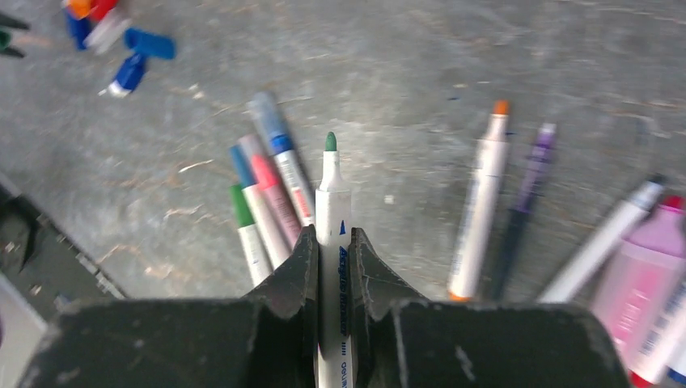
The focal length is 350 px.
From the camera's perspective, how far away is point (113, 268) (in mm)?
333

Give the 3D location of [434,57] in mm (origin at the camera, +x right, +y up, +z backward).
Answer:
(51, 75, -190)

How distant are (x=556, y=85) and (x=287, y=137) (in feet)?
0.502

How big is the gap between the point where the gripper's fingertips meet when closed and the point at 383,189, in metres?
0.072

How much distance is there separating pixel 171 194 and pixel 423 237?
0.206 meters

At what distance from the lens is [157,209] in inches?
11.64

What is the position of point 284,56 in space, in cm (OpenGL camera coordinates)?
(-3.7, 9.0, -22.6)

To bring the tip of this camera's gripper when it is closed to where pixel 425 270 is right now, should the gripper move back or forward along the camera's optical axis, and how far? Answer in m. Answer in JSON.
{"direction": "forward", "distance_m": 0.061}

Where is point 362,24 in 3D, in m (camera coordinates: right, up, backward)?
(0.013, 0.099, -0.203)

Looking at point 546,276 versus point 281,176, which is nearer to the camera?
point 546,276

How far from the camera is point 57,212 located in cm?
35.7

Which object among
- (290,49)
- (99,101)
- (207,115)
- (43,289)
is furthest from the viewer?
(43,289)

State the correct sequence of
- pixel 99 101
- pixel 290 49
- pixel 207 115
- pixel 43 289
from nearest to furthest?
pixel 290 49 < pixel 207 115 < pixel 99 101 < pixel 43 289

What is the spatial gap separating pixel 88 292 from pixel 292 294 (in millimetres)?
377

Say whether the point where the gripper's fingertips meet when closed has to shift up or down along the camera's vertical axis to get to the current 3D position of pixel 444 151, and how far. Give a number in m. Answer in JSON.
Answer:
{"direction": "up", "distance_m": 0.041}

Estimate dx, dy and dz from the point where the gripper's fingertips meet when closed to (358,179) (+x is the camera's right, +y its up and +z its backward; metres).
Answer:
(0.012, 0.027, -0.069)

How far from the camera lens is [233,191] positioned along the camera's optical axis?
24.8 cm

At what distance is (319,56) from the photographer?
21.6 centimetres

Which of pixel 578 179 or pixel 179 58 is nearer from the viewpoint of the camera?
pixel 578 179

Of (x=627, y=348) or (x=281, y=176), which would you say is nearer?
(x=627, y=348)

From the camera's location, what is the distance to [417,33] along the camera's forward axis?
0.191 meters

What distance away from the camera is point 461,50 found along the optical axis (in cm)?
18.4

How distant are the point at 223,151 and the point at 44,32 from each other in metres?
0.230

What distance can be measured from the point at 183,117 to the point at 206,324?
0.270 metres

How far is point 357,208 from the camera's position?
8.74 inches

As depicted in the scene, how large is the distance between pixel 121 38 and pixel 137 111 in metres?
0.059

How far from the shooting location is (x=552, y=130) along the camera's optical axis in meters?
0.173
